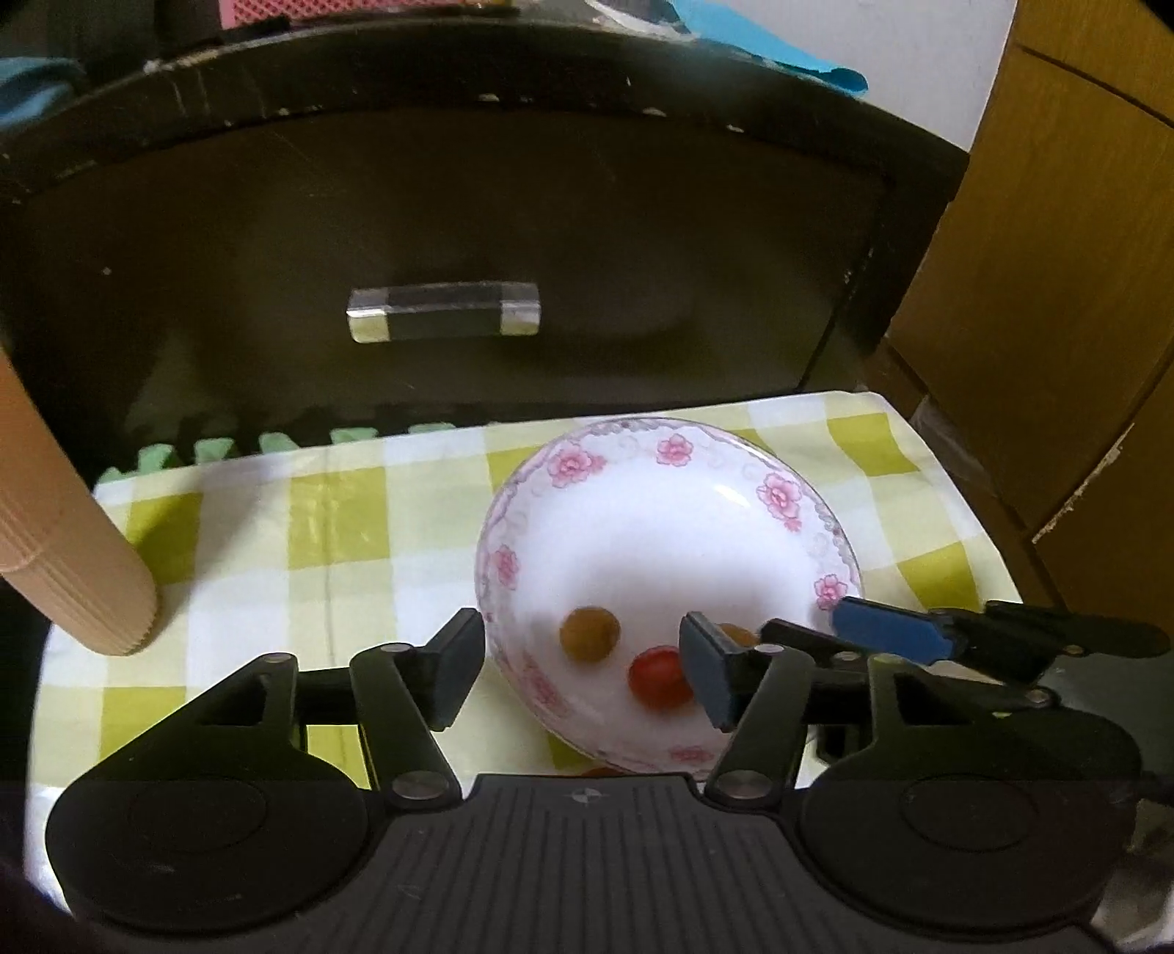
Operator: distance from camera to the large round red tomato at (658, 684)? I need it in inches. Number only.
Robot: 8.4
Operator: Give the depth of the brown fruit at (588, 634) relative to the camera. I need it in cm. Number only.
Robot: 23.3
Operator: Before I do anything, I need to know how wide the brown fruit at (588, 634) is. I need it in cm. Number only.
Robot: 2.7
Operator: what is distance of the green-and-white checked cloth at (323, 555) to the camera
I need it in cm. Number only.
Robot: 25.2
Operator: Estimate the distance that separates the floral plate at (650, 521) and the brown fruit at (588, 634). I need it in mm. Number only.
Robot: 76
